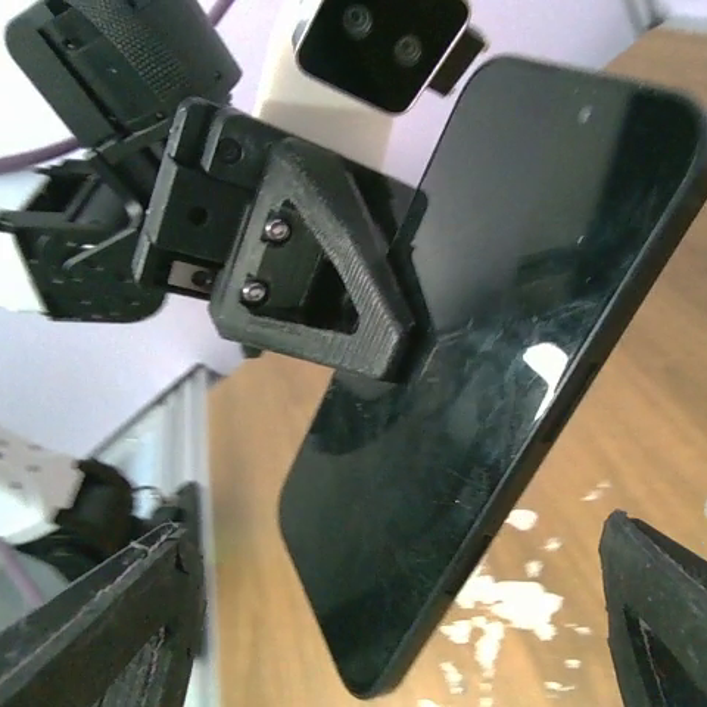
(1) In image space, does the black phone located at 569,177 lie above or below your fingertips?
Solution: Above.
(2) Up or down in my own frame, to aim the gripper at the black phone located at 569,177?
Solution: Up.
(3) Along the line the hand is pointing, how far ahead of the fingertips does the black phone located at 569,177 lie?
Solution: 1.7 in.
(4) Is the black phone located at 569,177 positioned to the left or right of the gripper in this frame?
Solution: Right.
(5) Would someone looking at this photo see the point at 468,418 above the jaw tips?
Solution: Yes.
